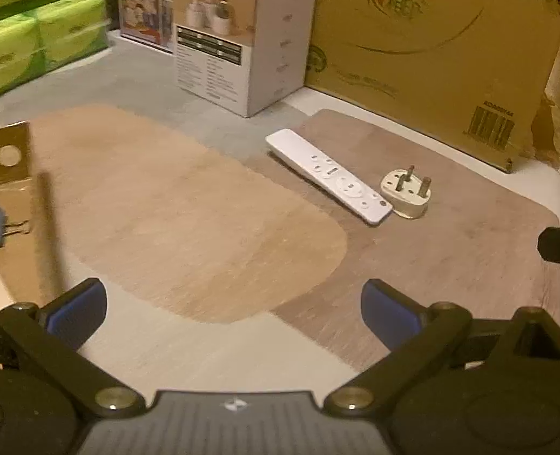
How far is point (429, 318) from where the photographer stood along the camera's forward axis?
101 mm

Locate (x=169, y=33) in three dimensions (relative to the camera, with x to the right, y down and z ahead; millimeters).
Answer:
(-171, -306, 567)

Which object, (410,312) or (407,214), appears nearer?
(410,312)

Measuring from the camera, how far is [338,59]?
50.6 cm

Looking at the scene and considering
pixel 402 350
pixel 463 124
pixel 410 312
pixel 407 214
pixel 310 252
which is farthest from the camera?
pixel 463 124

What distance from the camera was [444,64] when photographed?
430 mm

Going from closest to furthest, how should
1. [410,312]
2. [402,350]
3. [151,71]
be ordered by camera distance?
1. [402,350]
2. [410,312]
3. [151,71]

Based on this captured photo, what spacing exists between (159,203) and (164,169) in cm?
5.1

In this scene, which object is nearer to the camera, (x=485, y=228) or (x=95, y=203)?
(x=95, y=203)

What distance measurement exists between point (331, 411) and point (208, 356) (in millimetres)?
215

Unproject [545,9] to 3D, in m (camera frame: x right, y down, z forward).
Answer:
(0.301, -0.223, 0.322)

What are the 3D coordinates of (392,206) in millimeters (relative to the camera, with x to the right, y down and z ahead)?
(112, -19, 389)

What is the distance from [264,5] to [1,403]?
16.99 inches

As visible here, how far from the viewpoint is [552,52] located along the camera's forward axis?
34.7 cm

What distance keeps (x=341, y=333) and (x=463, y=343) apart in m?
0.21

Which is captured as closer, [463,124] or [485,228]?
[485,228]

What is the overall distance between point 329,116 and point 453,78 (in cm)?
16.9

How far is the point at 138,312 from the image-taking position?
10.90 inches

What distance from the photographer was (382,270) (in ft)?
1.11

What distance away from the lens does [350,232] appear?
1.196 ft

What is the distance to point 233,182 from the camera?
39.0 centimetres

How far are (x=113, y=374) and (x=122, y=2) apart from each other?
0.61 meters

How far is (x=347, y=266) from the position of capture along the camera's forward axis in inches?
13.24
